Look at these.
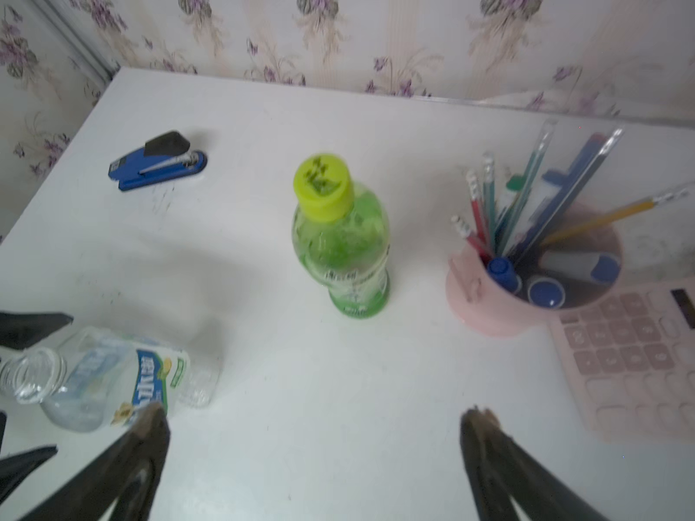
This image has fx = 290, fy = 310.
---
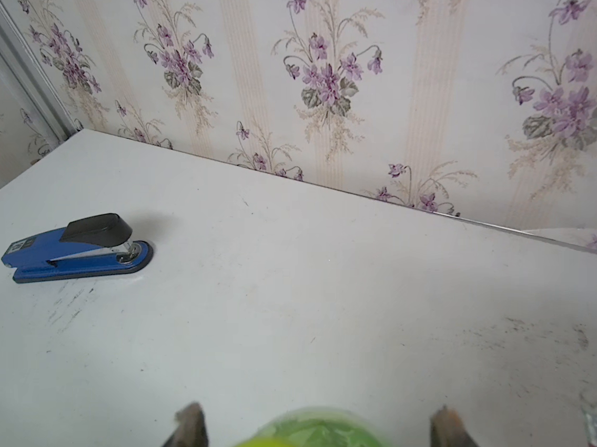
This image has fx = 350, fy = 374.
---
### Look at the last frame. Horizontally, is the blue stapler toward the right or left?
left

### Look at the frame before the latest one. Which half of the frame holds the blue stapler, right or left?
left

